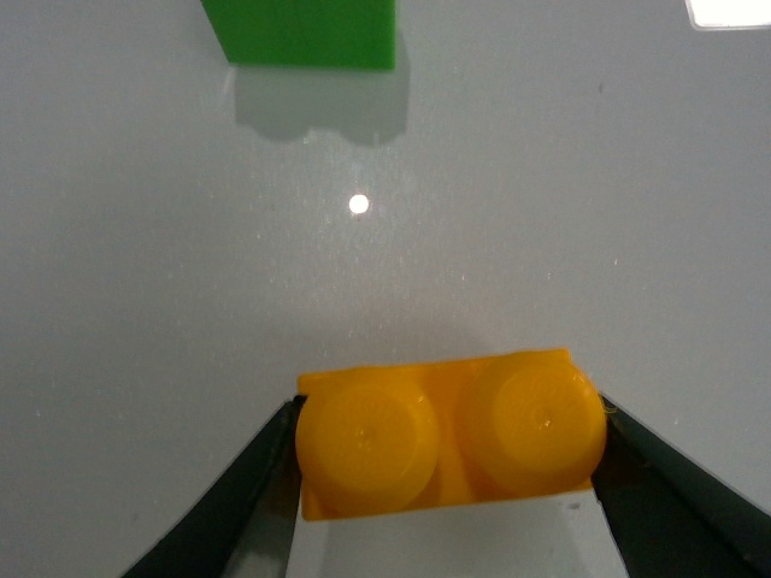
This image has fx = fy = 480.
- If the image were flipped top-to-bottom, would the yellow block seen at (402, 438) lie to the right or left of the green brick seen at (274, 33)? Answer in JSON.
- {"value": "right"}
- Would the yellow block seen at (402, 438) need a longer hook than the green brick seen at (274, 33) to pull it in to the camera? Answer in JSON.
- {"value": "no"}
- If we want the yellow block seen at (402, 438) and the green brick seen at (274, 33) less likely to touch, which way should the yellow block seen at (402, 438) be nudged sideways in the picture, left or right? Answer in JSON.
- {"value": "right"}
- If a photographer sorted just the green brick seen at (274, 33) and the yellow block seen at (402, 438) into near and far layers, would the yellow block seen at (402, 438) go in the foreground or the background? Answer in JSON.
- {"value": "the foreground"}
